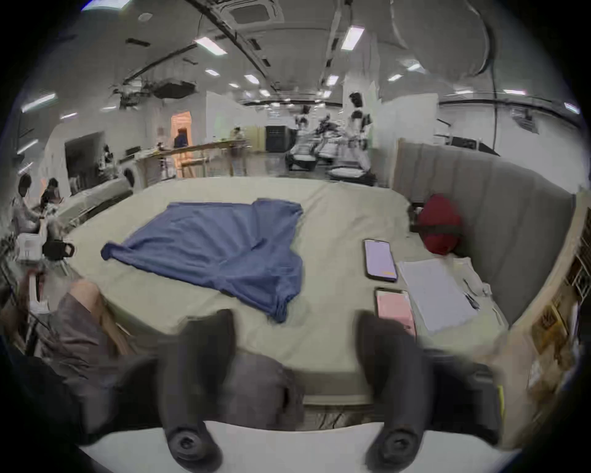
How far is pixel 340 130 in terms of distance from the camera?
2063 mm

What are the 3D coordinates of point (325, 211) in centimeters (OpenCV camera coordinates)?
(12.1, -10.1, 69.4)

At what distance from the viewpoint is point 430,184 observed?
2.004ft

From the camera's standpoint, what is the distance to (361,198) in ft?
2.92

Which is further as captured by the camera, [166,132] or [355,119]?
[166,132]

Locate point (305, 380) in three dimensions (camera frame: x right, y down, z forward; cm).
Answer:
(1.4, 19.8, 18.8)

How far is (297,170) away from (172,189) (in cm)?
325.5

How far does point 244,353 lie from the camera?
21.6cm

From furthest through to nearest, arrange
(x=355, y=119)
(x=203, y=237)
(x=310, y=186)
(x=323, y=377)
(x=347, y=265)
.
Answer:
(x=355, y=119) → (x=310, y=186) → (x=203, y=237) → (x=347, y=265) → (x=323, y=377)

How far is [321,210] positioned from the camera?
27.81 inches

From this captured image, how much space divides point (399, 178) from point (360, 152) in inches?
64.95

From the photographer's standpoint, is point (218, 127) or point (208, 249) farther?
point (218, 127)

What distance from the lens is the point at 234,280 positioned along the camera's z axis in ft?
1.10

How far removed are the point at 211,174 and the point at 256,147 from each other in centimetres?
494.1

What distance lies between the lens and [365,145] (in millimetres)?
2259

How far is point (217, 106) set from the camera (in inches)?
221.56

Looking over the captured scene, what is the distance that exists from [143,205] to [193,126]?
7.28m

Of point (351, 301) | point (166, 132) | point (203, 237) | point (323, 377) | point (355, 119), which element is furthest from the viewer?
point (166, 132)

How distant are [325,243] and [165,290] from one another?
421 mm

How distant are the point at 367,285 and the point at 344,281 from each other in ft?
0.17

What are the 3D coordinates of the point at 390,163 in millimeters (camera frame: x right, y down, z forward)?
(1790, -1379, 2790)

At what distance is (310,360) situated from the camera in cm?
21.5

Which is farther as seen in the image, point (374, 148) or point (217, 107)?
point (217, 107)
